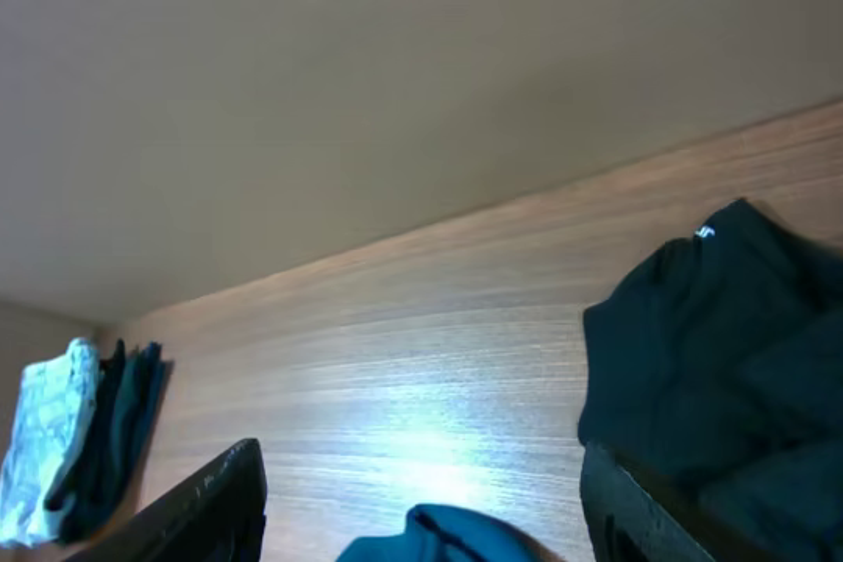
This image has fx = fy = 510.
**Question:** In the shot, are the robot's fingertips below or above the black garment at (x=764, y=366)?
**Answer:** The robot's fingertips appear below the black garment at (x=764, y=366) in the shot.

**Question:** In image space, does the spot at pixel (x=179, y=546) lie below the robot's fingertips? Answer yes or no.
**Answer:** Yes.

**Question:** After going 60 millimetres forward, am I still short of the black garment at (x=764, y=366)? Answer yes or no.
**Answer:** yes

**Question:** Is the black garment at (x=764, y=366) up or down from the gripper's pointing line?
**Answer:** It's down.

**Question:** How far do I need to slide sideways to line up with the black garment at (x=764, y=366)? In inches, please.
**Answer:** 6.4 inches to the right or so.

